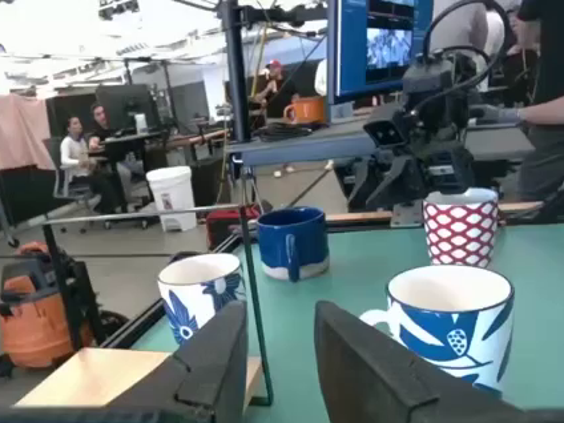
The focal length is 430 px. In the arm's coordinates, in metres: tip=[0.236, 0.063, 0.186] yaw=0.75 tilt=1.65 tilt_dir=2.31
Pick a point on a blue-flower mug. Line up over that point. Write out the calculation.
Blue-flower mug: at (451, 319)
Spot straight below the gripper: below the image
Gap right in the image ≈ 0.111 m
Gap up in the image ≈ 0.152 m
Image right, in the arm's axes = (cos(yaw), sin(yaw)) = (cos(0.75), sin(0.75)) = (0.732, 0.682)
Image up, in the arm's axes = (-sin(yaw), cos(yaw)) = (-0.682, 0.732)
Move = gap right × image right + gap up × image up = 0.111 × (0.732, 0.682) + 0.152 × (-0.682, 0.732) = (-0.022, 0.187) m
Goal = tip + move = (0.236, 0.063) + (-0.022, 0.187) = (0.214, 0.250) m
Distance to move = √((-0.022)² + 0.187²) = 0.188 m
Already lined up (within 0.02 m)? 0.188 ≥ 0.02, so no
